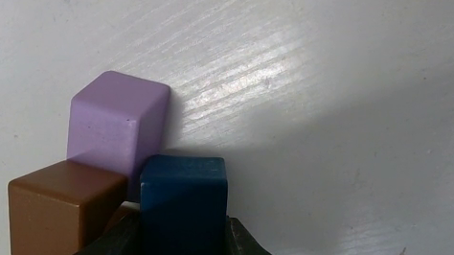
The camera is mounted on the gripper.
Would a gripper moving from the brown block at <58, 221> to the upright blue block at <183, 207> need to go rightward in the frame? Yes
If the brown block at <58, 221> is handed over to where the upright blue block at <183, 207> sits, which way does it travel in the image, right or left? Right
